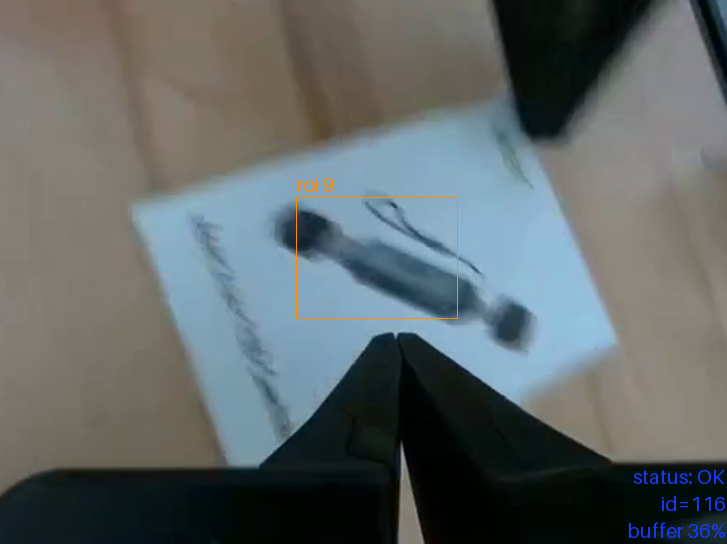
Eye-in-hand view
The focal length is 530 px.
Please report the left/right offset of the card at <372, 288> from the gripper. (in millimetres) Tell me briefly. Around 2 millimetres left.
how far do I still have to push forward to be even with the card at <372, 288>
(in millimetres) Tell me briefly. Around 38 millimetres to go.
